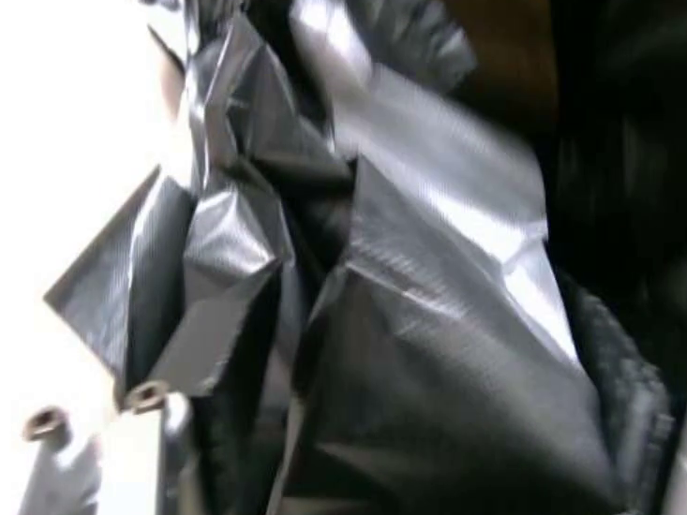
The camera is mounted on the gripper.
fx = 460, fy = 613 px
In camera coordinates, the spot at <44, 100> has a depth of 24 centimetres.
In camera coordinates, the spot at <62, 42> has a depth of 25 centimetres.
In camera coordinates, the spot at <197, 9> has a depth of 23 centimetres.
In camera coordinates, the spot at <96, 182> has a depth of 24 centimetres.
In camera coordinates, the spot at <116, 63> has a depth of 25 centimetres.
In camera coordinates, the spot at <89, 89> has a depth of 25 centimetres.
